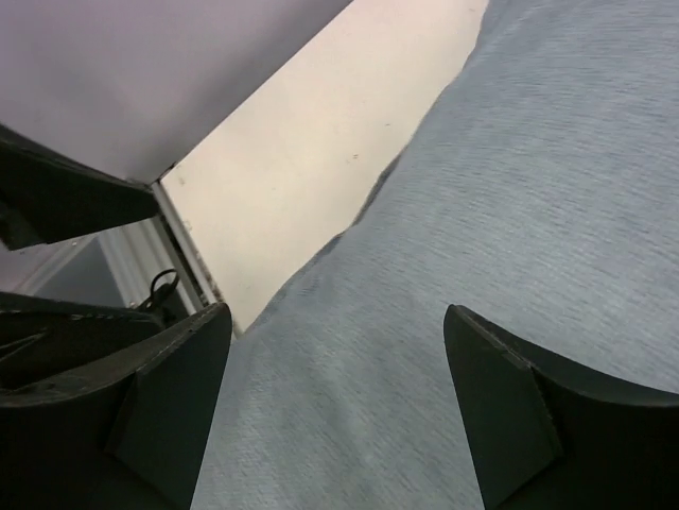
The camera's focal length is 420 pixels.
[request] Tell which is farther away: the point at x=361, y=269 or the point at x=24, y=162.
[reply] point at x=361, y=269
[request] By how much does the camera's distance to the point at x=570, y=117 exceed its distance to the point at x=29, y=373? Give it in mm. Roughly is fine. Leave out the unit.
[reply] 66
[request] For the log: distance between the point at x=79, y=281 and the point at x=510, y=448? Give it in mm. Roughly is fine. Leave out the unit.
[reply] 670
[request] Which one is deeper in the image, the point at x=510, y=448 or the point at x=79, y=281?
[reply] point at x=79, y=281
